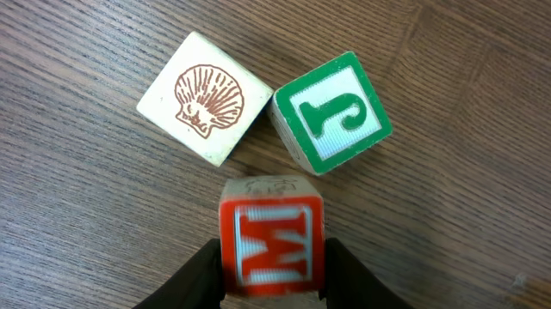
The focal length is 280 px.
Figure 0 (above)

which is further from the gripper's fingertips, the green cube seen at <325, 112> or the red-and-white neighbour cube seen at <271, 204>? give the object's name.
the green cube
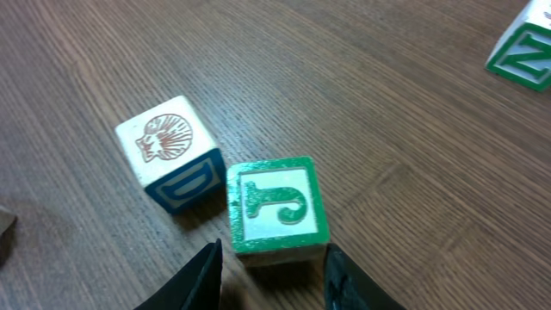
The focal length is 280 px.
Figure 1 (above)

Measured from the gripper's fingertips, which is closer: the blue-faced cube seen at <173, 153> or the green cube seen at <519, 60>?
the blue-faced cube
